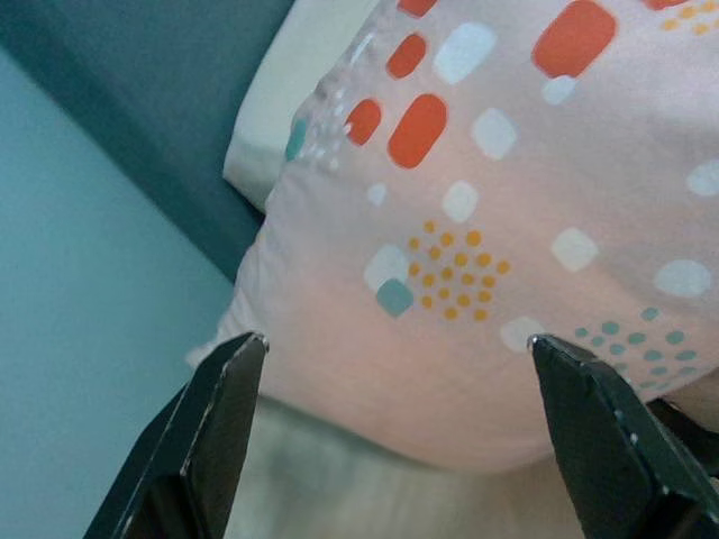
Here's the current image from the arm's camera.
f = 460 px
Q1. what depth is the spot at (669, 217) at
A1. about 18.8 cm

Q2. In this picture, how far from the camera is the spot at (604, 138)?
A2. about 19.1 cm

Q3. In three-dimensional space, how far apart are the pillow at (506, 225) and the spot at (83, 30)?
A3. about 32.9 cm

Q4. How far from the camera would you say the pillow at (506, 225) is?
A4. about 21.3 cm

